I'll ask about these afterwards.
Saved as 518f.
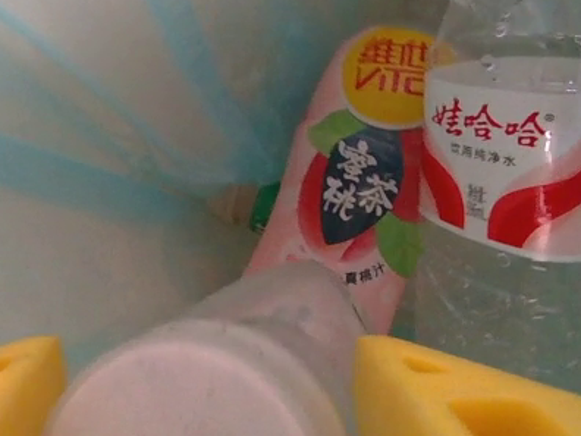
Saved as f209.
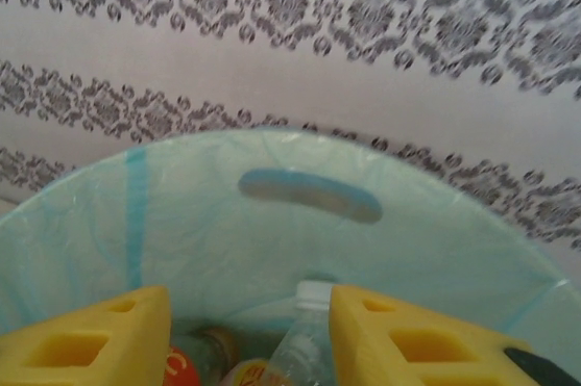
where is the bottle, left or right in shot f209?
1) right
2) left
2
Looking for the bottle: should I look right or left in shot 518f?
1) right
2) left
1
